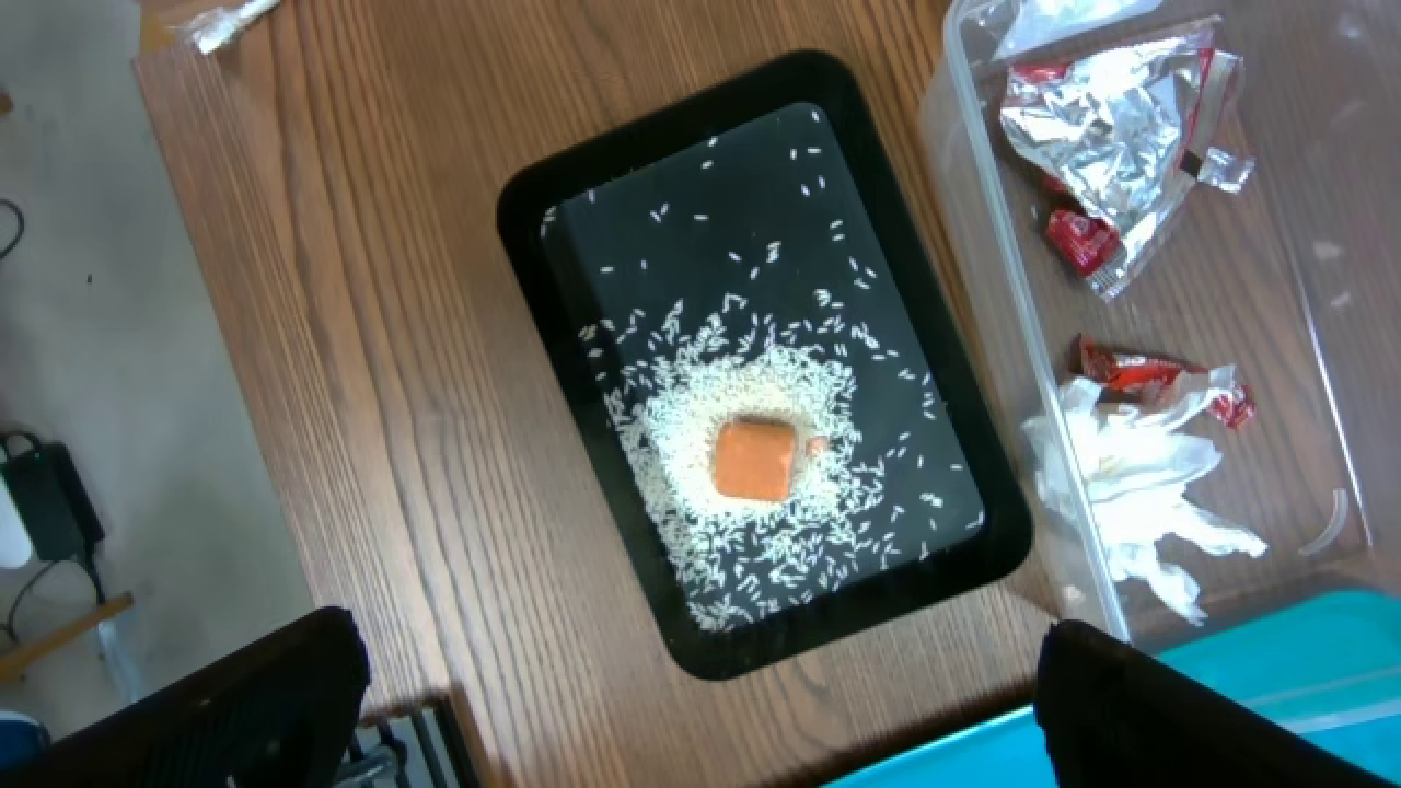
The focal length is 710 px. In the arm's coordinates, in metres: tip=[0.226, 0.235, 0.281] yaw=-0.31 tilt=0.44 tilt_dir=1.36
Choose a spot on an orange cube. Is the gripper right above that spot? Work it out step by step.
Orange cube: pixel (756, 447)
Where the gripper would land: (723, 455)
Error right in the picture ≈ 0.016 m
Error up in the picture ≈ 0.004 m
Picture right, in the arm's axes = (cos(yaw), sin(yaw)) = (cos(-0.31), sin(-0.31)) = (0.952, -0.305)
Picture up, in the arm's axes = (-sin(yaw), cos(yaw)) = (0.305, 0.952)
Move = error right × picture right + error up × picture up = 0.016 × (0.952, -0.305) + 0.004 × (0.305, 0.952) = (0.016, -0.001) m
Goal = tip + move = (0.226, 0.235) + (0.016, -0.001) = (0.242, 0.234) m
Length of the move = √(0.016² + (-0.001)²) = 0.016 m
Lined up (within 0.02 m)? 0.016 < 0.02, so yes
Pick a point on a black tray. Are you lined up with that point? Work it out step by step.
Black tray: pixel (804, 79)
Where the gripper would land: (723, 455)
Error right in the picture ≈ 0.040 m
Error up in the picture ≈ 0.193 m
Picture right, in the arm's axes = (cos(yaw), sin(yaw)) = (cos(-0.31), sin(-0.31)) = (0.952, -0.305)
Picture up, in the arm's axes = (-sin(yaw), cos(yaw)) = (0.305, 0.952)
Move = error right × picture right + error up × picture up = 0.040 × (0.952, -0.305) + 0.193 × (0.305, 0.952) = (0.097, 0.172) m
Goal = tip + move = (0.226, 0.235) + (0.097, 0.172) = (0.323, 0.407) m
Length of the move = √(0.097² + 0.172²) = 0.197 m
Lined up (within 0.02 m)? 0.197 ≥ 0.02, so no
